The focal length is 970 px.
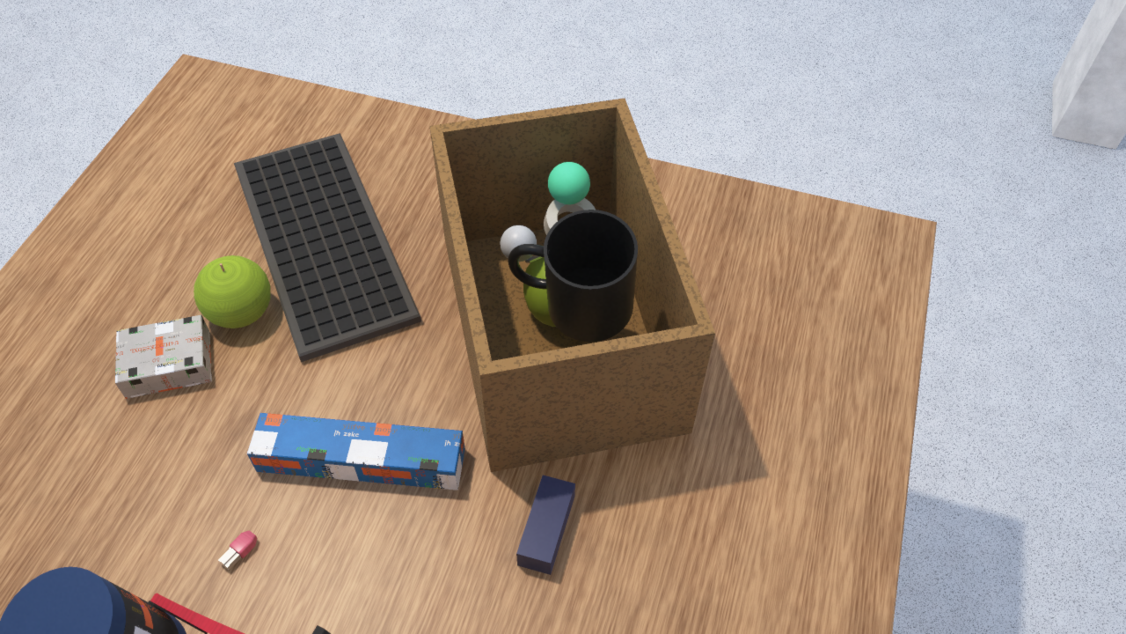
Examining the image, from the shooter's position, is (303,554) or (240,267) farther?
(240,267)

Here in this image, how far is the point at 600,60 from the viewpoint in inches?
89.23

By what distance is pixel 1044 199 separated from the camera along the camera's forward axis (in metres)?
2.02

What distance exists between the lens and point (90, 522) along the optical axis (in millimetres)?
892

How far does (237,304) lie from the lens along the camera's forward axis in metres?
0.98

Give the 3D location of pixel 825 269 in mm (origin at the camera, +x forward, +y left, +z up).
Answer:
(1077, -291, 52)

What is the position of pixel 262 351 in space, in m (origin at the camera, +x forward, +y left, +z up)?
(1.005, 0.311, -0.036)

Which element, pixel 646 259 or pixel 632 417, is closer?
pixel 632 417

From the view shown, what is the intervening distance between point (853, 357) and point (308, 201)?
2.057ft

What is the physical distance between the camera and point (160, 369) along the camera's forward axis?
95.5 cm

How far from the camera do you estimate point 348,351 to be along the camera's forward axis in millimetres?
1006

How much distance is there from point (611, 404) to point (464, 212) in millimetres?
304

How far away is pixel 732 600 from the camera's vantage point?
2.802 ft

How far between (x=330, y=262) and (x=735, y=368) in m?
0.45

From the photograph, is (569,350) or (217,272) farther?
(217,272)

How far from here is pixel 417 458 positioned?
89.2 cm

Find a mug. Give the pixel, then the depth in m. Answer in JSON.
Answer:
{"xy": [587, 262], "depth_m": 0.955}

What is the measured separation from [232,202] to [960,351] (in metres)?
1.31

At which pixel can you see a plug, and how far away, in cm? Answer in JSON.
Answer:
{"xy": [238, 549], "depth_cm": 86.4}
